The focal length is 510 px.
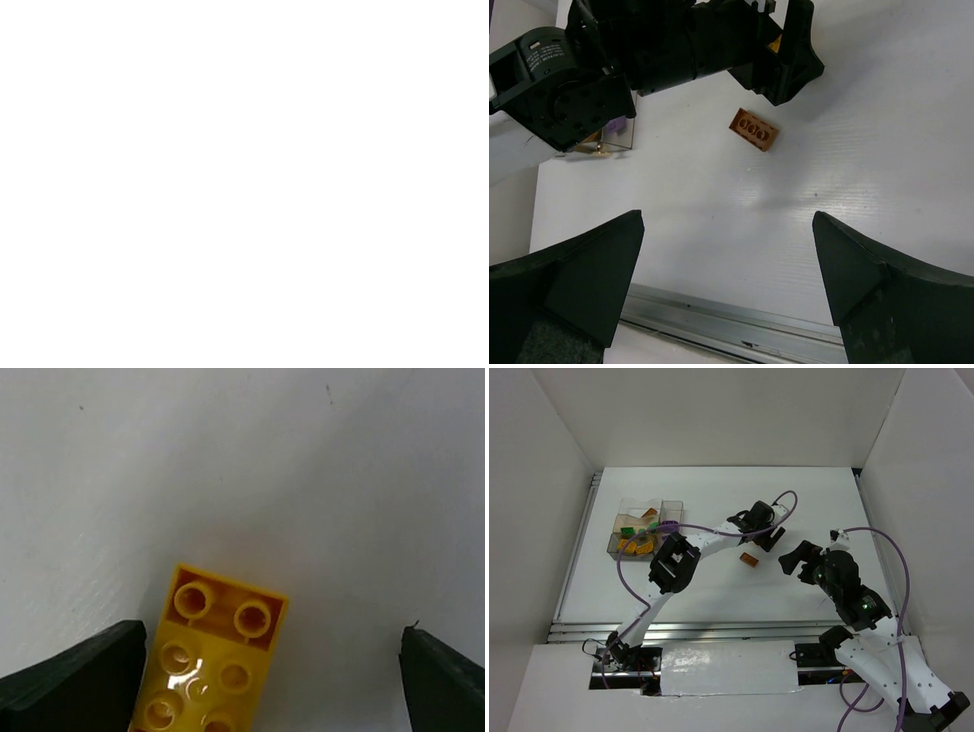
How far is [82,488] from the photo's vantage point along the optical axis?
0.155 meters

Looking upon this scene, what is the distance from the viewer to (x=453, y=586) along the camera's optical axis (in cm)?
14.4

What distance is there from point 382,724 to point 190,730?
0.058 meters

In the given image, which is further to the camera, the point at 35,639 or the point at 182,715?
the point at 35,639

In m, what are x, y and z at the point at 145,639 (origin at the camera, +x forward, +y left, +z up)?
(0.154, 0.029, -0.027)

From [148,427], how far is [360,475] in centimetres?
6.3

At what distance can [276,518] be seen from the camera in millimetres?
148

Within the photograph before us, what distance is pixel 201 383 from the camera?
0.149 meters

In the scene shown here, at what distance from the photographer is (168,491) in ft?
0.498

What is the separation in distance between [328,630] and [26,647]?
9.2 centimetres

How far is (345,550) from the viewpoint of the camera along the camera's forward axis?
147mm

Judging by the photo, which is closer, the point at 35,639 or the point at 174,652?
the point at 174,652

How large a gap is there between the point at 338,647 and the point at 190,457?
0.232 ft

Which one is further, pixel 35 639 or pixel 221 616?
pixel 35 639

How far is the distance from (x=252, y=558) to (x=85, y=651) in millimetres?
54

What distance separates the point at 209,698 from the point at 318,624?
3.8 cm

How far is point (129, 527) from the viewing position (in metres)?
0.154

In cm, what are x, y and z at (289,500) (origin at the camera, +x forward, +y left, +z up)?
(14.8, -1.4, 1.4)

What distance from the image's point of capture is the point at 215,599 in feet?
0.443

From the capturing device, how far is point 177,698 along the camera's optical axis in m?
0.135

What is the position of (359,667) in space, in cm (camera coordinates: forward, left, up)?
(14.8, -3.5, -3.5)
